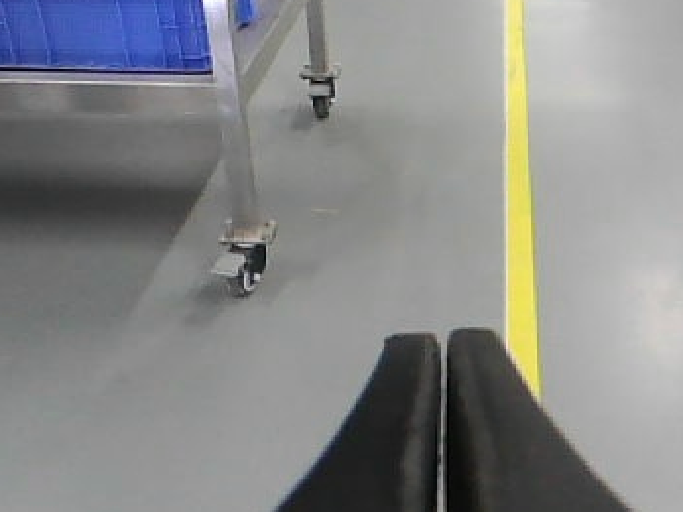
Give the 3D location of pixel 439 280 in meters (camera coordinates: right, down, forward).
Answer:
(0.175, 0.045, 1.736)

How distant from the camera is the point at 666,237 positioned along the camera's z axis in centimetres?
180.1

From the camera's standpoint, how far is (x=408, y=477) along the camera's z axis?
85mm

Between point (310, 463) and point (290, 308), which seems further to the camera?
point (290, 308)

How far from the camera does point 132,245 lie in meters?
1.912

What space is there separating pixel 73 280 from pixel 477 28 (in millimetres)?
1462

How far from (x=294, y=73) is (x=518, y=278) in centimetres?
109.0

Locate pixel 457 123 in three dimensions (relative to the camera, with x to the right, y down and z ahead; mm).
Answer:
(272, -311, 2264)

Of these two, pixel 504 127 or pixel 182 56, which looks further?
pixel 504 127

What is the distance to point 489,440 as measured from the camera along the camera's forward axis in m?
0.090

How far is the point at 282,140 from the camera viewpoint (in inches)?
88.41

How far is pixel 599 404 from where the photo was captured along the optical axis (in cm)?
144.5

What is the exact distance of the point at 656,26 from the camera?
271.2 centimetres

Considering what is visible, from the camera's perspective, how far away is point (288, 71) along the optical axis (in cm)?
258.4

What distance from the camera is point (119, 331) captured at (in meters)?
1.692

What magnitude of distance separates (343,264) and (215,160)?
0.527 metres

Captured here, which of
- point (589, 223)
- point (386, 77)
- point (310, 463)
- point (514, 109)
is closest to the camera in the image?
point (310, 463)

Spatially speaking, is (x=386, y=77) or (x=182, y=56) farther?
(x=386, y=77)

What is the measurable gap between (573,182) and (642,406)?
67.4 cm

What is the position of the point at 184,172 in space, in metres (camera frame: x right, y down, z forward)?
(-0.339, -0.183, 2.151)

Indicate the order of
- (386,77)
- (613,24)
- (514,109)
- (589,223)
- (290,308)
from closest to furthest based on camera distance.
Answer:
(290,308) → (589,223) → (514,109) → (386,77) → (613,24)

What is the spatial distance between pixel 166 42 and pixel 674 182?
3.457 ft
